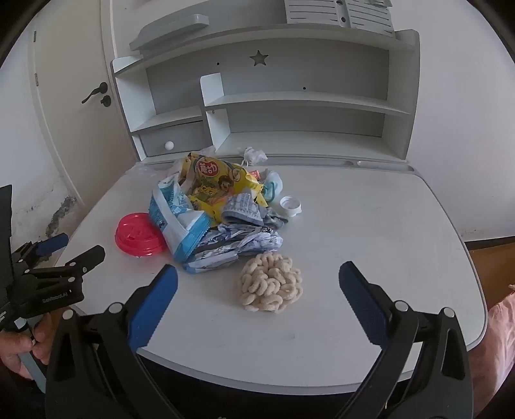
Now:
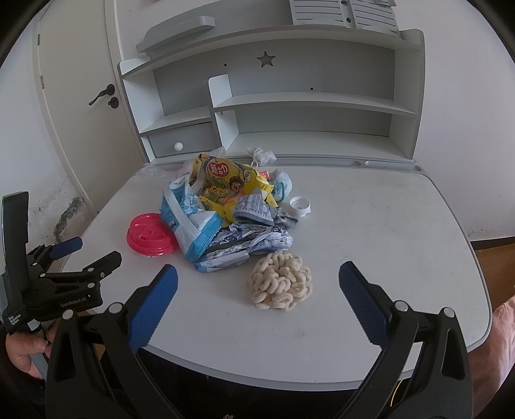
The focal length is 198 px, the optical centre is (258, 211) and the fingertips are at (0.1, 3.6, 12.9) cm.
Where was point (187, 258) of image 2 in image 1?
[175, 258]
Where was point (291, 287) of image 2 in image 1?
[280, 289]
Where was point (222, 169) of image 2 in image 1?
[211, 168]
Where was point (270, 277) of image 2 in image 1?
[259, 279]
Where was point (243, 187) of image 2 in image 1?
[232, 186]
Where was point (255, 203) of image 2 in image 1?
[244, 203]
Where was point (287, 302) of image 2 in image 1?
[277, 304]
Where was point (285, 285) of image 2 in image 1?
[274, 287]
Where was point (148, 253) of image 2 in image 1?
[136, 253]
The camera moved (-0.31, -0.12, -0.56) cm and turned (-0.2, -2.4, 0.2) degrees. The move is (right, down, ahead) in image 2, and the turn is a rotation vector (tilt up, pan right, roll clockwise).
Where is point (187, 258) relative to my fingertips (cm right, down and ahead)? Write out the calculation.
Match in image 1: (175, 258)
Lens distortion: small
With the camera's turn undone = (175, 258) rotated by (0.2, 2.4, -0.2) degrees = (185, 257)
Parallax in x = 185 - 187 = -2 px, too small to triangulate
Depth ~ 24.4 cm
Right of the camera ~ -9.3 cm
Down from the camera ~ 6.2 cm
From the fingertips = (right, down, depth) - fingertips = (-9.3, 6.2, 24.4) - (0.1, 3.6, 12.9) = (-9.4, 2.6, 11.5) cm
If I closed now, would that point be between the fingertips? no
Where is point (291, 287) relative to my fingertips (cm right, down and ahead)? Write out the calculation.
Match in image 1: (280, 289)
Lens distortion: small
With the camera's turn undone = (280, 289) rotated by (0.2, 2.4, -0.2) degrees = (289, 289)
Parallax in x = 289 - 291 = -2 px, too small to triangulate
Depth ~ 18.7 cm
Right of the camera ~ 3.3 cm
Down from the camera ~ 7.7 cm
From the fingertips = (right, down, depth) - fingertips = (3.3, 7.7, 18.7) - (0.1, 3.6, 12.9) = (3.2, 4.1, 5.8) cm
If I closed now, would that point be between the fingertips? no
